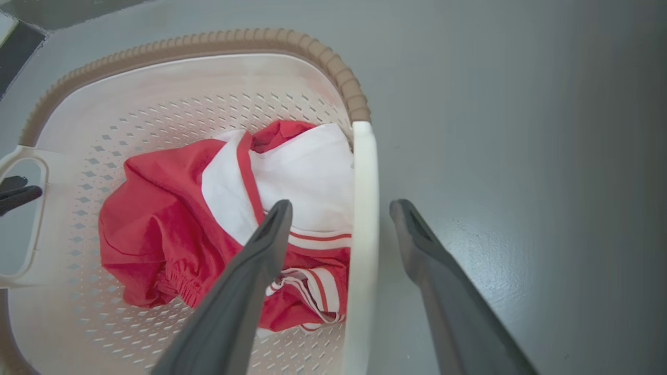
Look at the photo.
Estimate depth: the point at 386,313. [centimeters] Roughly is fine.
22 centimeters
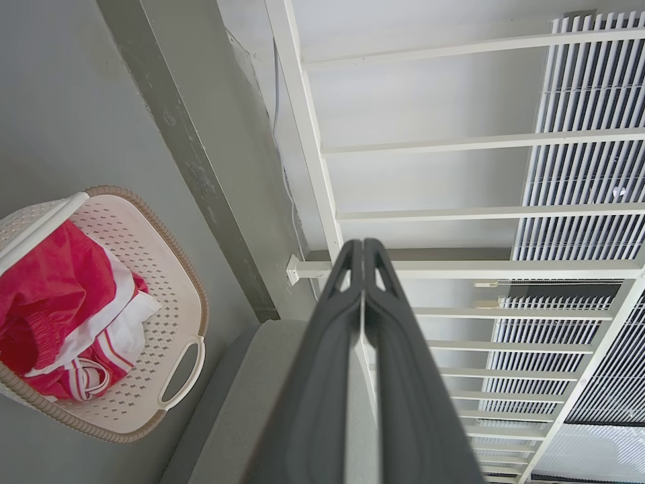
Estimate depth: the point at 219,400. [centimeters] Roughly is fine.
66 centimeters
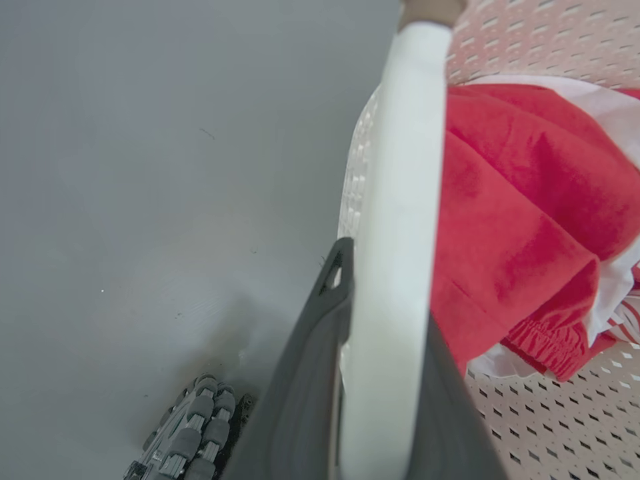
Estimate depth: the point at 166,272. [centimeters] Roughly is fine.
23 centimeters
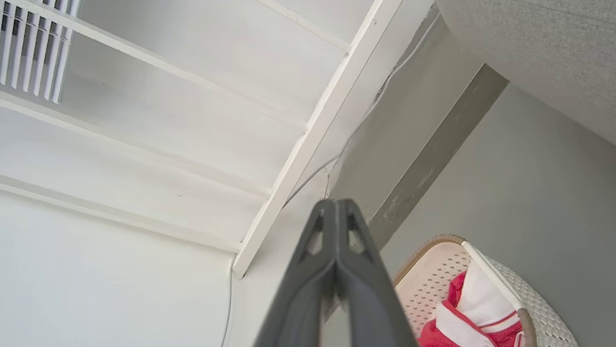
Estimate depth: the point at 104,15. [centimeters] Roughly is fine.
82 centimeters
